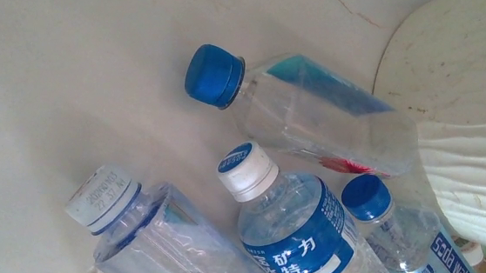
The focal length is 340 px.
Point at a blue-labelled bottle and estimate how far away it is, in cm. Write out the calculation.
Position in the image: (293, 105)
Endpoints: (288, 152), (318, 64)
Size in the image = √((318 - 288)² + (152 - 64)²) = 93 px
Actual size ≈ 5.4 cm
Depth = focal length × actual size / size in the image = 340 × 5.4 / 93 = 19.7 cm
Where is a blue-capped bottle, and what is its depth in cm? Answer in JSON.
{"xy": [296, 229], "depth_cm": 18.6}
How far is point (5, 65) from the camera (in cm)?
16.4
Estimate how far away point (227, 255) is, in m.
0.188
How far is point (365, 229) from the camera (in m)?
0.270
